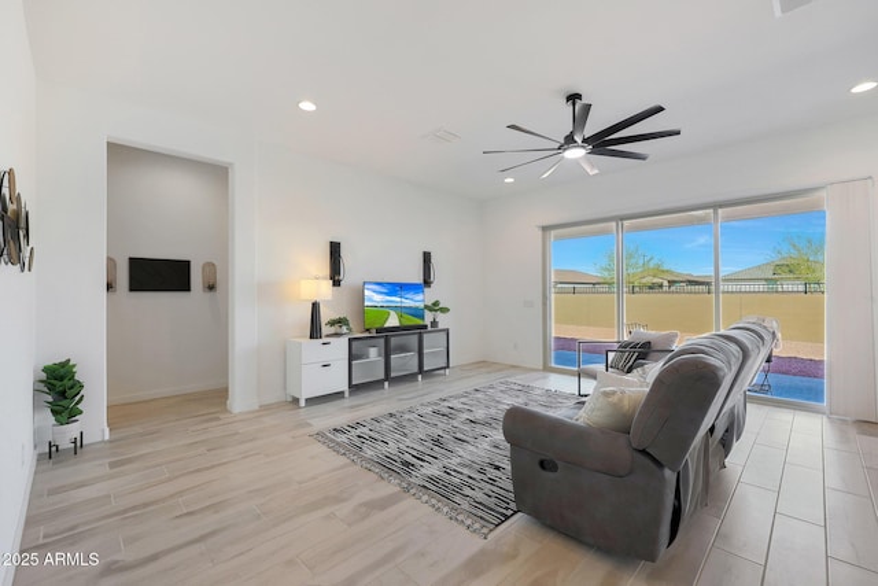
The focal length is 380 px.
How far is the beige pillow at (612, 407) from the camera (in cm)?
189.2
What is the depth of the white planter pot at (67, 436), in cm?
307.2
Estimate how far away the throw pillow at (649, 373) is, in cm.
267.3
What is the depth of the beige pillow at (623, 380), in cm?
243.6
